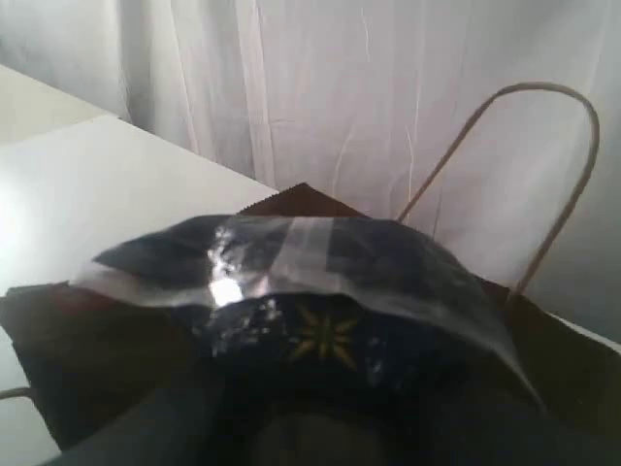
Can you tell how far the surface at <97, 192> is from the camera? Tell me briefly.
Somewhere near 32.8 inches.

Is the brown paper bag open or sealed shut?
The brown paper bag is open.

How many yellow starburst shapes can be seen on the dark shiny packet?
There is one yellow starburst shape on the packet.

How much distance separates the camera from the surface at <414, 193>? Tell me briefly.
29.7 inches, roughly.

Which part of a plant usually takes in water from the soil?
The roots usually take in water from the soil.

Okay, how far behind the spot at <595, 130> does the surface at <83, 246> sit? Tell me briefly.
My estimate is 6.2 inches.

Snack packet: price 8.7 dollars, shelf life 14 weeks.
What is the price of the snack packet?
The snack packet costs 8.7 dollars.

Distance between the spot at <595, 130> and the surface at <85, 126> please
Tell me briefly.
It comes to 39.1 inches.

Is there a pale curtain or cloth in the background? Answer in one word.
Yes

